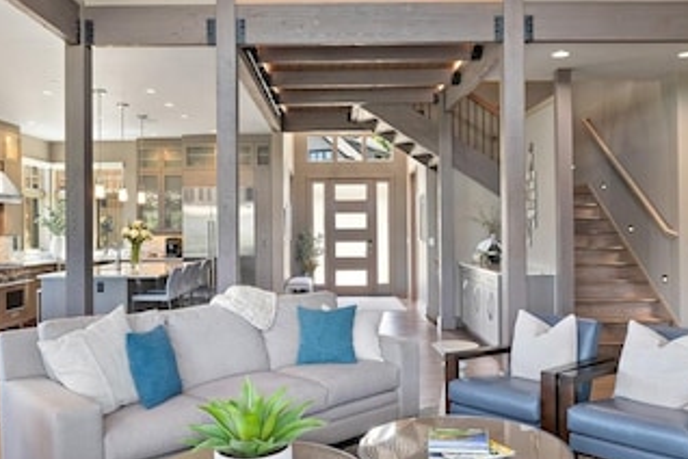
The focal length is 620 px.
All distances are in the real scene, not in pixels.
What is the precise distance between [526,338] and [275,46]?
319 cm

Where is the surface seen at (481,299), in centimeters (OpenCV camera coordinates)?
(154, 80, 704)

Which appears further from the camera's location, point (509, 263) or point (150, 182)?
point (150, 182)

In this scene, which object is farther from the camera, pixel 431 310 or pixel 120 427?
pixel 431 310

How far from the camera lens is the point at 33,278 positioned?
8240 mm

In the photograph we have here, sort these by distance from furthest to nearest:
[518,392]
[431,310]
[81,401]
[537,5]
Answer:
[431,310] → [537,5] → [518,392] → [81,401]

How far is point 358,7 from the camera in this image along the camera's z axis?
16.5 ft

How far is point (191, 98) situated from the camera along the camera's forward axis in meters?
7.51

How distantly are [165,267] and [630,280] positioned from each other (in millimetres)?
5617

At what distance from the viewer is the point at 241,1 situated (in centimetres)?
505

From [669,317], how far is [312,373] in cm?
443

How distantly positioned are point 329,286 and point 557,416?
31.8 ft

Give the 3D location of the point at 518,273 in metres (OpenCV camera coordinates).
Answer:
(1.43, 0.37, 5.15)

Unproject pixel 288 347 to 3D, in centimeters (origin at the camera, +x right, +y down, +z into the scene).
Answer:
(-35, 76, 398)

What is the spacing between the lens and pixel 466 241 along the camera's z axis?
8.81 m

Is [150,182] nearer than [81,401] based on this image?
No

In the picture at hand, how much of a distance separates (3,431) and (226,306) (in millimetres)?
1393

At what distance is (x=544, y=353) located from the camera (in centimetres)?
360

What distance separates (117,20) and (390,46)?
2346mm

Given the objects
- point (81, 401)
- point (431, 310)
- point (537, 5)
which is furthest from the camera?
point (431, 310)

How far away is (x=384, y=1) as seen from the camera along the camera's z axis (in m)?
5.05

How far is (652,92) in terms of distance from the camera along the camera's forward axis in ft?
22.1

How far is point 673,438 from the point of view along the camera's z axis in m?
2.80
